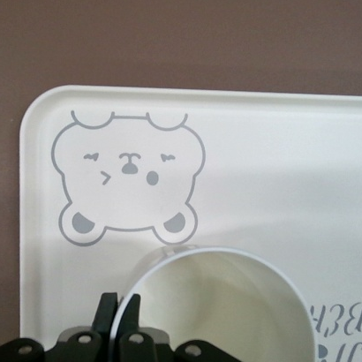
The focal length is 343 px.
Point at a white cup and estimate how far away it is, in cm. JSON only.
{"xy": [226, 320], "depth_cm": 19.7}
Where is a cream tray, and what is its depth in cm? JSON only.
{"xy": [279, 158], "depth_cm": 24.1}
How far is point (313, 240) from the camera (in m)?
0.245
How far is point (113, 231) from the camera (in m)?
0.232
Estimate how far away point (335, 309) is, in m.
0.247
